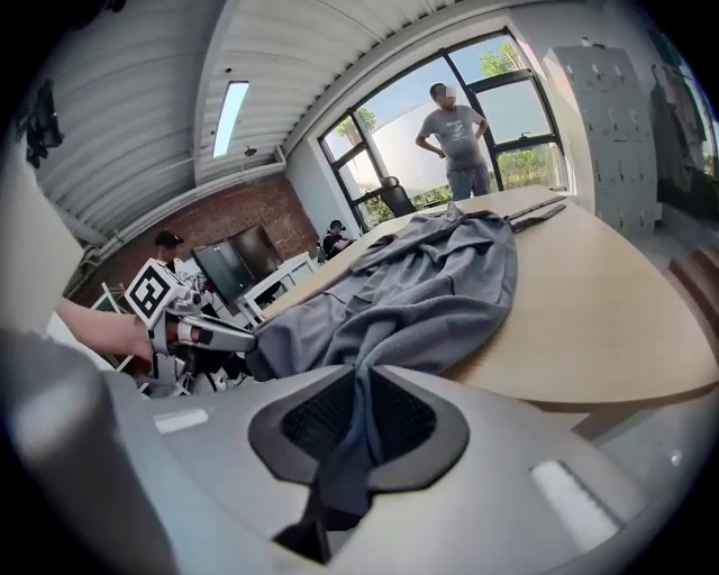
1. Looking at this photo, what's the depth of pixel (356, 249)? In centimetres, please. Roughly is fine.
79 cm
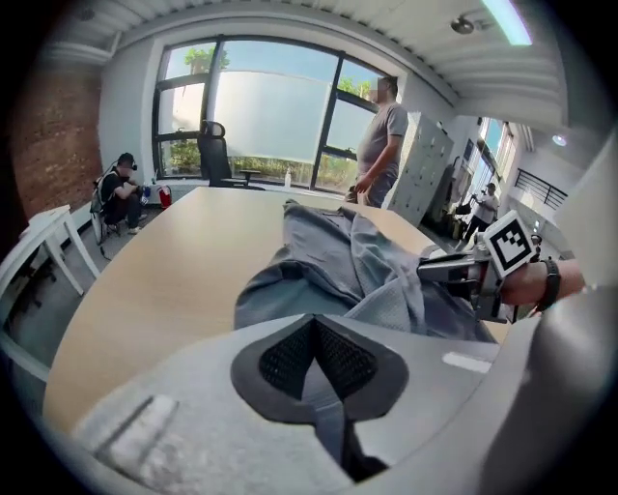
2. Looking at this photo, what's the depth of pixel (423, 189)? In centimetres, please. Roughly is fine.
169 cm
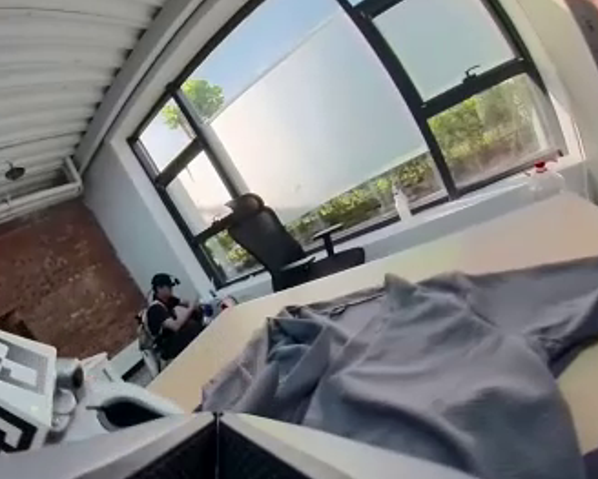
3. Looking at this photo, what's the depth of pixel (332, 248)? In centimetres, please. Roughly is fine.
200 cm
